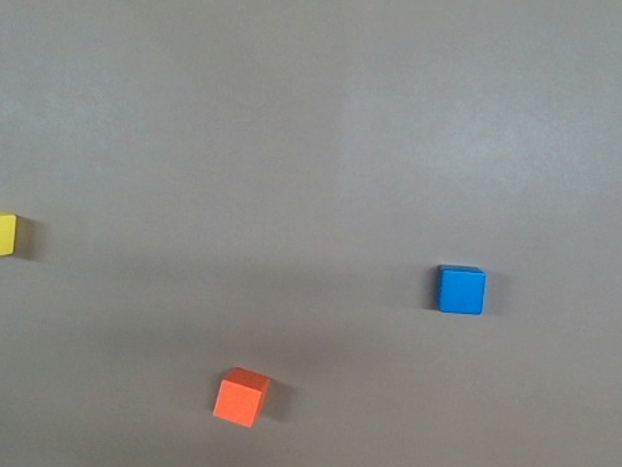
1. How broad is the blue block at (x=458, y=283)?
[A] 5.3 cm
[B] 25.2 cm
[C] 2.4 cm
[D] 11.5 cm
[A] 5.3 cm
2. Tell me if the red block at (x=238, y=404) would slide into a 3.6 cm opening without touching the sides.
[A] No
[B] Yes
[A] No
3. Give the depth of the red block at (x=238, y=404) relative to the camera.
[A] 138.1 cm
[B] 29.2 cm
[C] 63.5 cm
[C] 63.5 cm
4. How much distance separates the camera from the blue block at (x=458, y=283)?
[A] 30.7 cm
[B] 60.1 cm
[B] 60.1 cm
